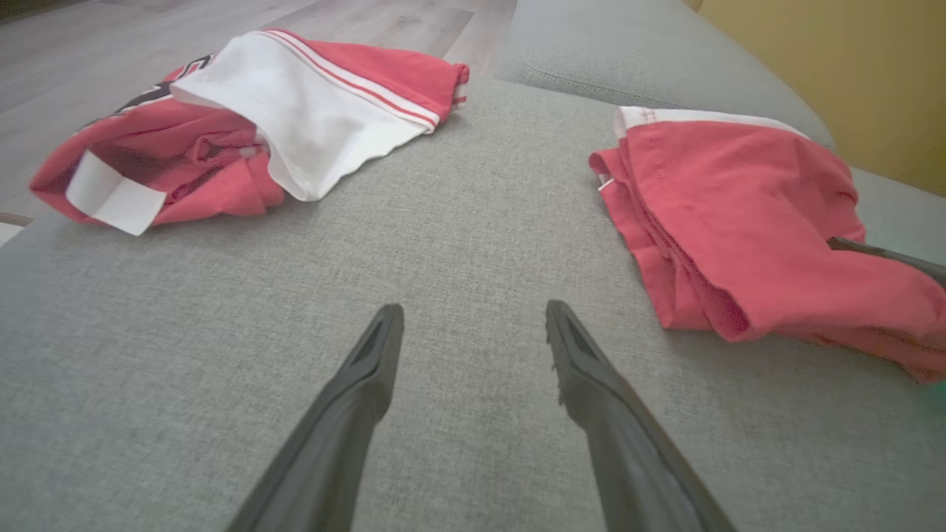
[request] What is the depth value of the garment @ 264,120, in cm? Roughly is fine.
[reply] about 17 cm
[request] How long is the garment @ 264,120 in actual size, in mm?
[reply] about 222 mm
